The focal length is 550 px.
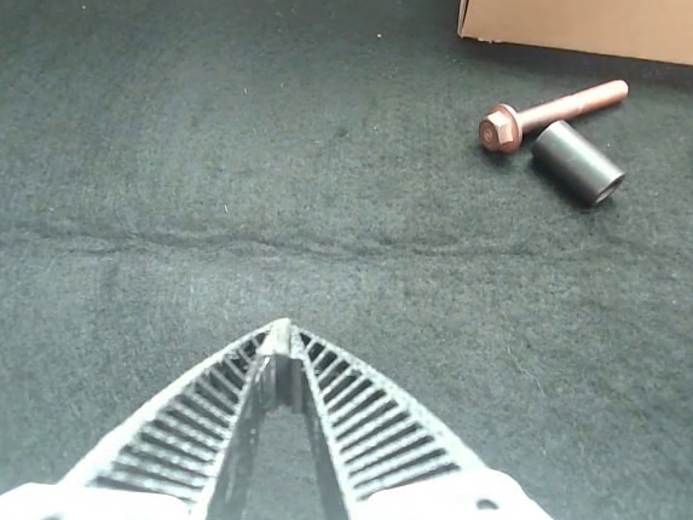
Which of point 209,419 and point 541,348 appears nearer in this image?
point 209,419

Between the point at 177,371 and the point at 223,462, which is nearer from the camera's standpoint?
the point at 223,462

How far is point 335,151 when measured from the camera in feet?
0.772

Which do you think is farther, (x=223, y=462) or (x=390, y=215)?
(x=390, y=215)

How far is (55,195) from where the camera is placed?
217mm

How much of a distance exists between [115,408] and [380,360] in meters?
0.089

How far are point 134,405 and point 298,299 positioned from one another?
0.065 metres

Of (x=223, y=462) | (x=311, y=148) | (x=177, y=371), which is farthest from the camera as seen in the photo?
(x=311, y=148)

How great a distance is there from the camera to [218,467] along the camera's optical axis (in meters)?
0.082

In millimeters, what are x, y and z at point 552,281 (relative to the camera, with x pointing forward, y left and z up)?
(211, -77, -8)

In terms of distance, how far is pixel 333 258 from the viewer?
0.687 feet

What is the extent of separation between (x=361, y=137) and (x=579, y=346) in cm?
12.1

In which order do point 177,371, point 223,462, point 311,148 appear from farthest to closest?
point 311,148 > point 177,371 > point 223,462

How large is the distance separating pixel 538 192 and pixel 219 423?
180 mm

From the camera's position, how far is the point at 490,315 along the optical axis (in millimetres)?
202

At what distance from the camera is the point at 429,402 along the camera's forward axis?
0.185 metres

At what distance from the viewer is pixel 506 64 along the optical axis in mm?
267

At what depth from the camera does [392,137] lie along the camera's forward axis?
0.791 feet

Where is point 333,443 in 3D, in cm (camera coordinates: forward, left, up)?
(8.9, 0.2, -2.9)

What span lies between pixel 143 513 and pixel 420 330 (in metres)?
0.138

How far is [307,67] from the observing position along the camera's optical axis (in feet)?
0.851

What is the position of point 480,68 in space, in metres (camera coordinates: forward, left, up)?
(0.265, -0.064, 0.092)
